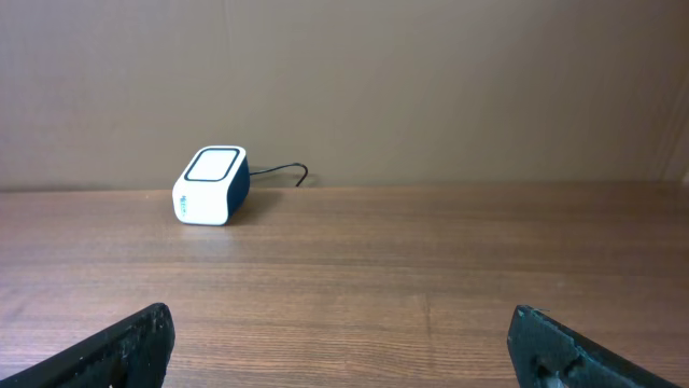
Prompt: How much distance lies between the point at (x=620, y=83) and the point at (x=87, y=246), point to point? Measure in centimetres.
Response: About 85.3 cm apart.

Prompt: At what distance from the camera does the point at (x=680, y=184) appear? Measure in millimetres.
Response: Roughly 598 mm.

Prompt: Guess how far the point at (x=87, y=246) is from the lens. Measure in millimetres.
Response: The point at (x=87, y=246) sits about 495 mm away.

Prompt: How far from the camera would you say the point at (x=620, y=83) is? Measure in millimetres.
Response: Its depth is about 557 mm.

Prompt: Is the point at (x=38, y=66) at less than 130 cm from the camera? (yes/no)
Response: yes

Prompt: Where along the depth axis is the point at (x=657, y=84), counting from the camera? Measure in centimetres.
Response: Around 55.4 cm.

